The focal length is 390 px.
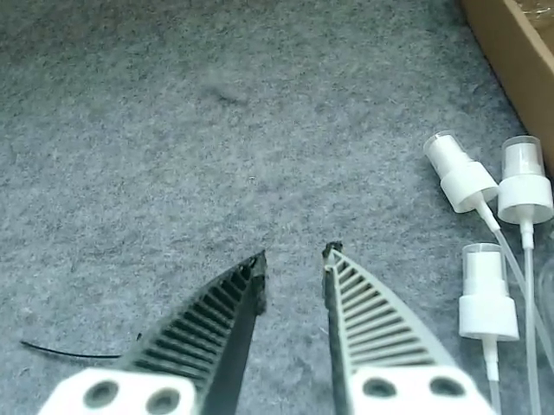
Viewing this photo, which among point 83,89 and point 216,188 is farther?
point 83,89

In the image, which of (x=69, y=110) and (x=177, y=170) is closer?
(x=177, y=170)

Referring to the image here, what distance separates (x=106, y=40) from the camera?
0.318 meters

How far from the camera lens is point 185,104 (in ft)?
0.901

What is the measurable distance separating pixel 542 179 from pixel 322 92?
5.27 inches

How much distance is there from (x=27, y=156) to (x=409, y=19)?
11.29 inches

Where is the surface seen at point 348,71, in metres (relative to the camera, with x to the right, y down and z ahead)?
(0.047, -0.090, 0.259)

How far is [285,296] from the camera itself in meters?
0.206

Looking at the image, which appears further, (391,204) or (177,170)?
(177,170)

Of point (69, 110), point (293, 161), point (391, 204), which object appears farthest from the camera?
point (69, 110)

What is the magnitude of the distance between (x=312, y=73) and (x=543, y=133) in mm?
139

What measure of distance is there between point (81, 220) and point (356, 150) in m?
0.179

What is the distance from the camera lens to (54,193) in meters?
0.265

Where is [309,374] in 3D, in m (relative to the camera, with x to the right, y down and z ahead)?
(0.016, 0.081, 0.189)

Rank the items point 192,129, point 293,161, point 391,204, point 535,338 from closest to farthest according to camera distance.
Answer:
point 535,338 < point 391,204 < point 293,161 < point 192,129

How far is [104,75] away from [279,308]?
0.226 meters

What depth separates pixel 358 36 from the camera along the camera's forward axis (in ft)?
0.885

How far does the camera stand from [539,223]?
0.646 feet

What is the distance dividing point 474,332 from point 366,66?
174 millimetres

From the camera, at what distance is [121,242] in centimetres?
23.9

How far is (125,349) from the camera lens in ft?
0.695

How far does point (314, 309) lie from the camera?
0.201m

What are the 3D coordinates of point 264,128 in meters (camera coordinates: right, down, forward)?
(-0.008, -0.051, 0.253)
